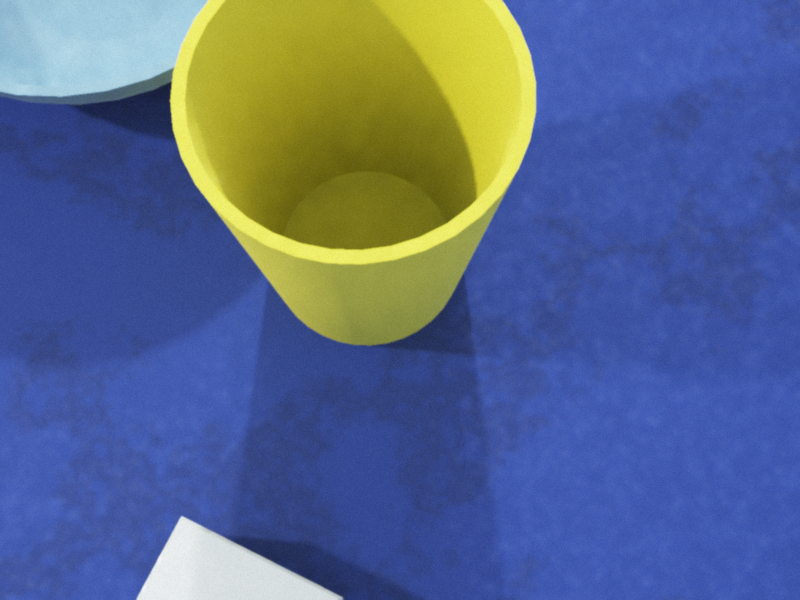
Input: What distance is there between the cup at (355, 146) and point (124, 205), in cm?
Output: 7.2 centimeters
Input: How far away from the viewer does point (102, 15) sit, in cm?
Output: 39.7 centimeters
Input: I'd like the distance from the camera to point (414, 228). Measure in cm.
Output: 37.6 centimeters
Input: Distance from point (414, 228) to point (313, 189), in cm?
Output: 3.2 centimeters
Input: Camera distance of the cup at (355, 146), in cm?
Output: 36.8 centimeters
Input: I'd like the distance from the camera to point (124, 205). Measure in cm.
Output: 38.2 centimeters
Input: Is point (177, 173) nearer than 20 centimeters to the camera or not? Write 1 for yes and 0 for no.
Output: 0
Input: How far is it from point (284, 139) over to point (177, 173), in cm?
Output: 5.2 centimeters
